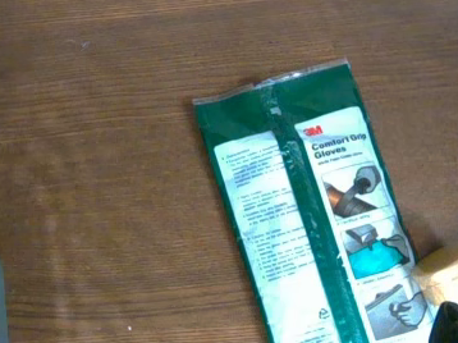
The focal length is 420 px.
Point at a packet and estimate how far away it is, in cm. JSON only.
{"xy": [302, 178], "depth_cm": 33.9}
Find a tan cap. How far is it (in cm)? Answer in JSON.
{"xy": [452, 271], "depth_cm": 29.4}
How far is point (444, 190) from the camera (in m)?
0.34
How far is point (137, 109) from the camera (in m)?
0.37
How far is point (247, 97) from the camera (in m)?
0.36
